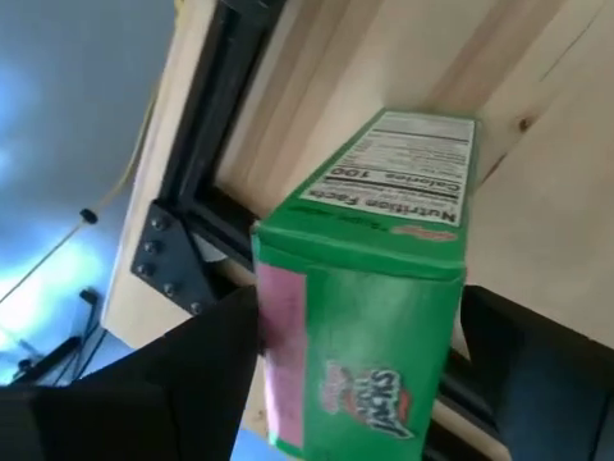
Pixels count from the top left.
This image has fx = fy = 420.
(1) What's the z-distance of the point at (113, 311) from the camera (millimeters)? Roughly is fine. Digits only.
Solution: 311
(2) Would you say the point at (13, 83) or the point at (585, 69) is farther from the camera?
Solution: point at (13, 83)
(3) Tell me the distance from the viewpoint to the point at (600, 149). [millimeters] Roughly is fine. Digits only.
Solution: 155
(4) Any idea how far the point at (370, 167) is from the point at (554, 441) (millimeters)? Roughly is fine. Digits only.
Solution: 74
(5) How far does the point at (554, 441) lie from the point of view of this shot (millimeters)? Roughly is fine. Digits only.
Solution: 68
(6) At what distance from the camera does the point at (370, 167) appear (millimeters)? Roughly is fine. Digits only.
Solution: 112
